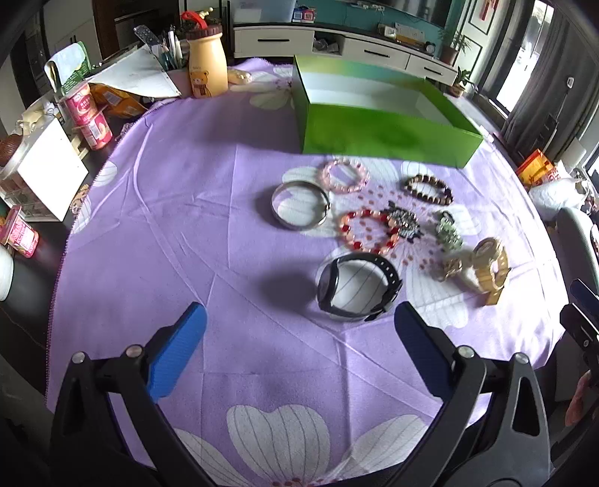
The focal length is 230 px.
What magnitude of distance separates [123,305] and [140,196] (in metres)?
0.129

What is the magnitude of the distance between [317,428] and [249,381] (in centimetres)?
6.5

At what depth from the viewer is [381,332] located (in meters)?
0.173

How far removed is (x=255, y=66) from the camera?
0.419 meters

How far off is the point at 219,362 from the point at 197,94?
16.73 inches

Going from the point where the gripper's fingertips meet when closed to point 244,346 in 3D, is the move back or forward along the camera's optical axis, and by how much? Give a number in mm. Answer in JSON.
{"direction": "forward", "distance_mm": 28}

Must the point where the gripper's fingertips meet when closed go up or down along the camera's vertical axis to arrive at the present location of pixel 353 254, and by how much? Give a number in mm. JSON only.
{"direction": "up", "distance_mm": 20}

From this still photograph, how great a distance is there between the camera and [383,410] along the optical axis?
0.450ft

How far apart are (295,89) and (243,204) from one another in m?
0.216

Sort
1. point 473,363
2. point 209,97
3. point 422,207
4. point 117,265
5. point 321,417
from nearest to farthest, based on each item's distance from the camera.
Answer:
point 473,363
point 321,417
point 117,265
point 422,207
point 209,97

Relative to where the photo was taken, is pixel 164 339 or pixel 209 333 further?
pixel 209 333

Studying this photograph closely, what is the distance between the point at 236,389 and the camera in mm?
141

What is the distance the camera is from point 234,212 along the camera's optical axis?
0.218 meters

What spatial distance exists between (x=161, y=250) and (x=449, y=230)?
0.303 m

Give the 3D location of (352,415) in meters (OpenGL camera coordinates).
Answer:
(0.041, -0.137, -0.135)

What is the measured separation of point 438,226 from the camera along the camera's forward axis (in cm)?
23.0

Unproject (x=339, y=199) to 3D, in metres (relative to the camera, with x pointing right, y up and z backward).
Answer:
(0.043, 0.041, -0.240)

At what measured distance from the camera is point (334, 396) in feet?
0.472

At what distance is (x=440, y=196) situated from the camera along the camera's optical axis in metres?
0.262

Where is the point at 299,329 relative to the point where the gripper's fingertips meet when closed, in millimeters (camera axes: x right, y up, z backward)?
(0, -37, -40)

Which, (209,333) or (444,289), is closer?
(209,333)

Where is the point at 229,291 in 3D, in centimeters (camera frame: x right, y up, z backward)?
(-5.8, -4.4, -18.0)

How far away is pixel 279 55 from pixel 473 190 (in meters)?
1.767

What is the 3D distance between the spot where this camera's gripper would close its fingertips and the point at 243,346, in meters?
0.071

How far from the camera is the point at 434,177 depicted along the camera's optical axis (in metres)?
0.267

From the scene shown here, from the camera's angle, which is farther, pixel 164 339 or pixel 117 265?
pixel 117 265

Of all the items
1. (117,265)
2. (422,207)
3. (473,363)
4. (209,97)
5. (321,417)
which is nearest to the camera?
(473,363)
